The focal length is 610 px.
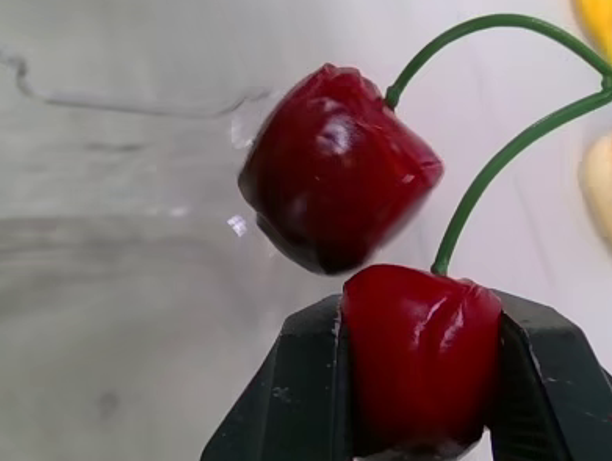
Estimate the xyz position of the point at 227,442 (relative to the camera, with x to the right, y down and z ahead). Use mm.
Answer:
(-8, 22, 65)

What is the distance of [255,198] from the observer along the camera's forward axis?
107mm

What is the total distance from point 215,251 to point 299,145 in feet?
0.416

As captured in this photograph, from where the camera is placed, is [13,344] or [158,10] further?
[158,10]

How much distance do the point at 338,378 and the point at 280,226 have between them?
40 mm

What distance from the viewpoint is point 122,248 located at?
0.205 metres

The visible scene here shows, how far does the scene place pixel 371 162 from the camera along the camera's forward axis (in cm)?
10.0

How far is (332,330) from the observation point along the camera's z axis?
0.080 metres

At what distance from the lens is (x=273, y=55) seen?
10.38 inches

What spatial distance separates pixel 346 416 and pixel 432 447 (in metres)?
0.017

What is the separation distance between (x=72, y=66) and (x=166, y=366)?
0.105m

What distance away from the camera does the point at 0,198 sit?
192 mm

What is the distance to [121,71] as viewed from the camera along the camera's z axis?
0.739ft

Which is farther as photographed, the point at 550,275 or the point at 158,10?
the point at 550,275

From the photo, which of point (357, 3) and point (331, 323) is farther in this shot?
point (357, 3)

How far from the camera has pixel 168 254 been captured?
0.212 meters

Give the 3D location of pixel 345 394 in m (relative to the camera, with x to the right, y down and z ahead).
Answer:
(0.004, 0.018, 0.068)
